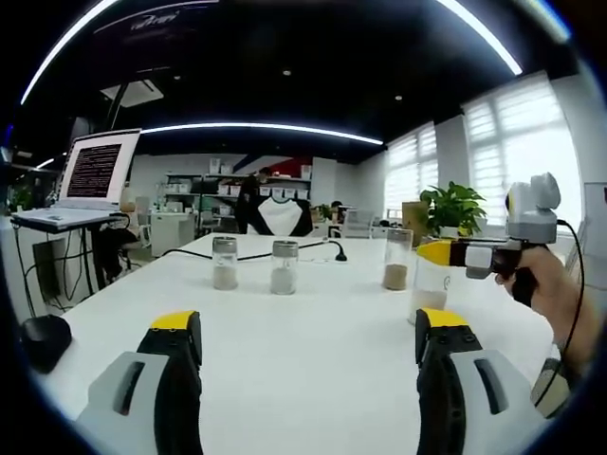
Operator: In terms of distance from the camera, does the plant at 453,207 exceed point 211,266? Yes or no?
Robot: Yes
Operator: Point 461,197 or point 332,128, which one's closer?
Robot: Point 461,197
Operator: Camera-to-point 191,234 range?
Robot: Roughly 3.50 m
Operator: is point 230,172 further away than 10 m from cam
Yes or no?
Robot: No
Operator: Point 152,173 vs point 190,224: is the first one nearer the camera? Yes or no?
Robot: No
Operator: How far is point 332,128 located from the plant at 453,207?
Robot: Roughly 3.50 m
